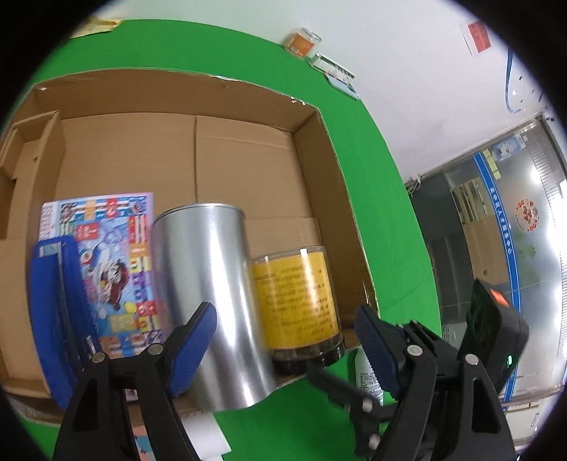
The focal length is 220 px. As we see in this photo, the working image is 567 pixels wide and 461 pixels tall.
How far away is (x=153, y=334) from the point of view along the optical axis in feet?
0.471

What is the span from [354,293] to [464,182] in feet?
7.538

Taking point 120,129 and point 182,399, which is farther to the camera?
point 120,129

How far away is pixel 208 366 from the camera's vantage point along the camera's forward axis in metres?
0.128

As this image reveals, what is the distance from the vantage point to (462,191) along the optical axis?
5.357 ft

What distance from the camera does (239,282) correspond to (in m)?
0.153

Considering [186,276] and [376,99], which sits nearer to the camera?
[186,276]

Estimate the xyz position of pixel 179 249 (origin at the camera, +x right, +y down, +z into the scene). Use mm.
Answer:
(-73, 3, 139)

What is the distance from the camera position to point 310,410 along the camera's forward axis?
0.236m

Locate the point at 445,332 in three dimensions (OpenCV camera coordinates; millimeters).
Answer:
(1878, 1021, 1874)

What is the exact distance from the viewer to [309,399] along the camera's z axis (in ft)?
0.792

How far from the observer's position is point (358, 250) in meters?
0.265

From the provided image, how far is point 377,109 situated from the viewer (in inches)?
36.52

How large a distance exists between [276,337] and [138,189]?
207 mm

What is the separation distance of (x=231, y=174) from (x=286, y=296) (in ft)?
0.568

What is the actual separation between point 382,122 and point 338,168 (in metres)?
1.105

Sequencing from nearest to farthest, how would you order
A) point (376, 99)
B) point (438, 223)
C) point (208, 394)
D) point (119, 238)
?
point (208, 394)
point (119, 238)
point (376, 99)
point (438, 223)
